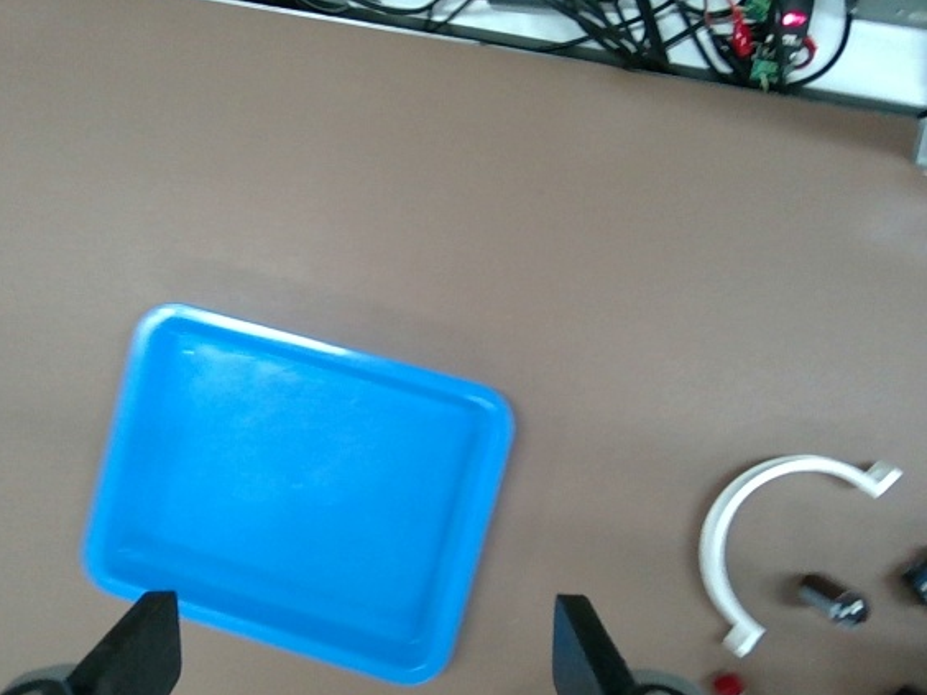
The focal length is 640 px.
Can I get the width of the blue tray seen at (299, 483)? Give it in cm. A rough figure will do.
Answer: I'd estimate 33 centimetres.
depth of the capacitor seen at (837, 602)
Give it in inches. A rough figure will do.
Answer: 20 inches or so.
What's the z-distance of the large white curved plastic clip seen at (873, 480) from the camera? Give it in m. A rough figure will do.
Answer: Close to 0.52 metres.
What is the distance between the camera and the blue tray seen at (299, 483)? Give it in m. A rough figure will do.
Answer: Looks like 0.57 metres.
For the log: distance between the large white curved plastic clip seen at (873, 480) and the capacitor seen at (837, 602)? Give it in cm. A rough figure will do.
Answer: I'd say 11 centimetres.
